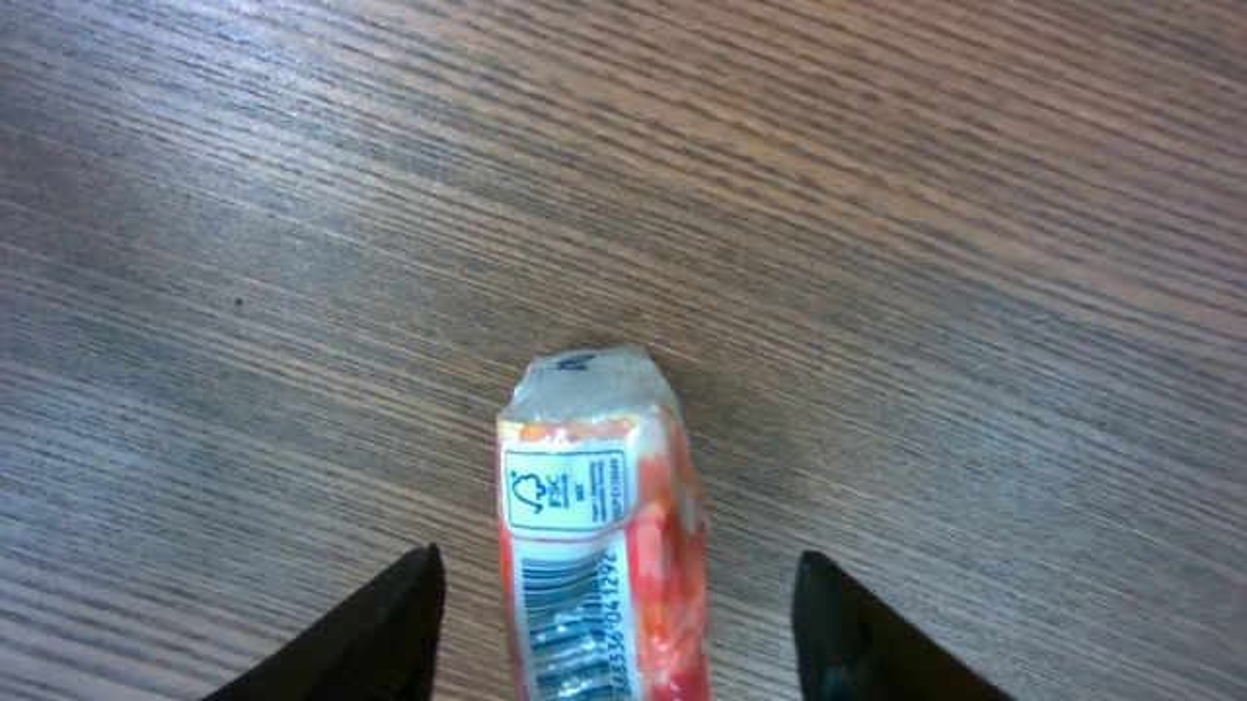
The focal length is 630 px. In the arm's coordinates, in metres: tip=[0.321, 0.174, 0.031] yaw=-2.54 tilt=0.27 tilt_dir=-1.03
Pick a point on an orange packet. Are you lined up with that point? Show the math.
Orange packet: at (593, 485)
Where the gripper would land: (615, 581)
Error right in the picture: about -0.003 m
Error up in the picture: about 0.018 m
Picture right, in the arm's axes = (cos(yaw), sin(yaw)) = (cos(-2.54), sin(-2.54)) = (-0.824, -0.566)
Picture up, in the arm's axes = (-sin(yaw), cos(yaw)) = (0.566, -0.824)
Move = error right * picture right + error up * picture up = -0.003 * (-0.824, -0.566) + 0.018 * (0.566, -0.824) = (0.013, -0.013) m
Target = tip + move = (0.321, 0.174) + (0.013, -0.013) = (0.334, 0.161) m
Distance to move = sqrt(0.013^2 + (-0.013)^2) = 0.018 m
Lined up (within 0.02 m)? 0.018 < 0.02, so yes
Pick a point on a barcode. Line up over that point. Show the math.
Barcode: at (562, 627)
Where the gripper would land: (615, 581)
Error right in the picture: about -0.007 m
Error up in the picture: about -0.001 m
Picture right, in the arm's axes = (cos(yaw), sin(yaw)) = (cos(-2.54), sin(-2.54)) = (-0.824, -0.566)
Picture up, in the arm's axes = (-sin(yaw), cos(yaw)) = (0.566, -0.824)
Move = error right * picture right + error up * picture up = -0.007 * (-0.824, -0.566) + (-0.001) * (0.566, -0.824) = (0.005, 0.005) m
Target = tip + move = (0.321, 0.174) + (0.005, 0.005) = (0.326, 0.179) m
Distance to move = sqrt(0.005^2 + 0.005^2) = 0.007 m
Already lined up (within 0.02 m)? 0.007 < 0.02, so yes
